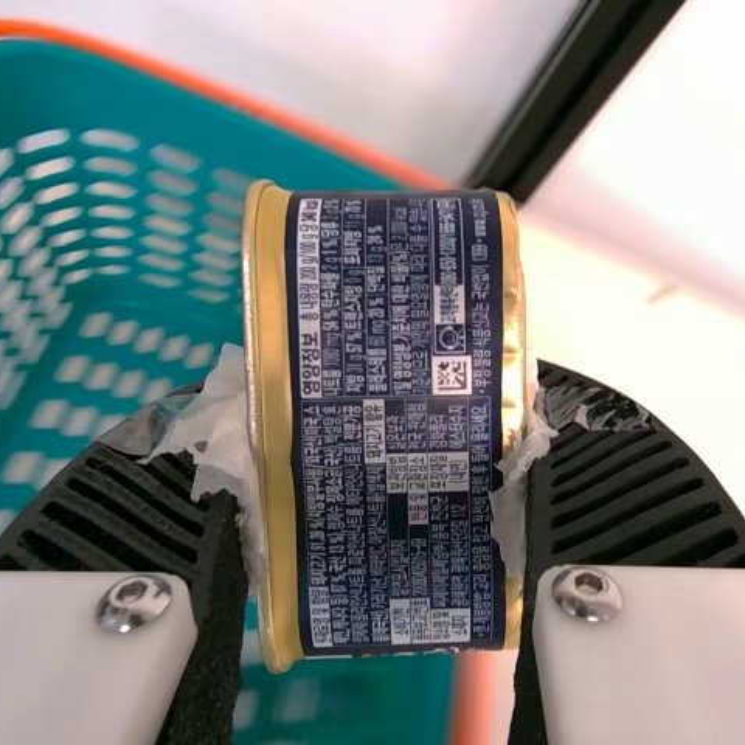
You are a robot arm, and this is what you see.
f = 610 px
1. How long do you think the can at (399,421) is? I need it in centimetres.
7.9
2. will need to grip the can at (399,421), how wide is it
I need it in centimetres.
4.6
